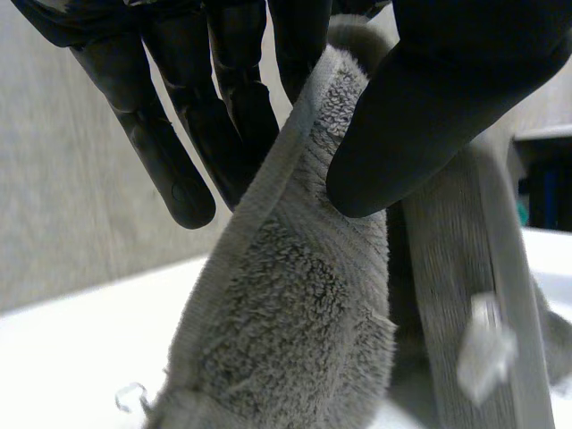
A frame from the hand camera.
Input: depth from camera for the spot at pixel x=25, y=204
In mm, please. No need to be exact. Format: JSON
Output: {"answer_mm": 570}
Input: depth from camera for the spot at pixel x=42, y=276
In mm, please. No need to be exact. Format: JSON
Output: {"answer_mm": 595}
Input: depth from camera for the spot at pixel x=14, y=224
In mm, please. No need to be exact. Format: JSON
Output: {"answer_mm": 565}
Input: depth from camera for the spot at pixel x=135, y=264
In mm, please. No need to be exact. Format: JSON
Output: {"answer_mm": 681}
Input: depth from camera for the spot at pixel x=535, y=121
In mm, please. No need to be exact. Format: JSON
Output: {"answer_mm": 1624}
Input: depth from camera for the spot at pixel x=76, y=139
In mm, please. No need to be exact. Format: JSON
Output: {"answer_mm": 602}
Input: What depth would a depth sensor at the camera report for the spot at pixel x=147, y=327, in mm? No need to be exact. Format: JSON
Output: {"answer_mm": 451}
